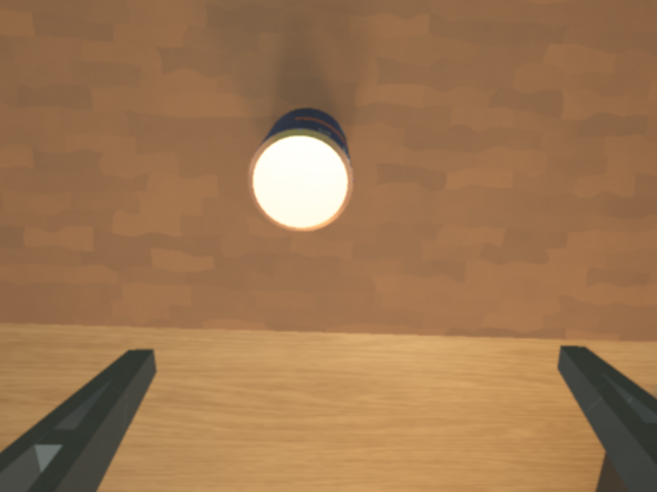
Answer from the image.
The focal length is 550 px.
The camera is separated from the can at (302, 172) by 338 millimetres.
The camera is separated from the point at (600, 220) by 477 millimetres.
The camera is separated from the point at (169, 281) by 498 millimetres.
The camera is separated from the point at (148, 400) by 1645 millimetres.
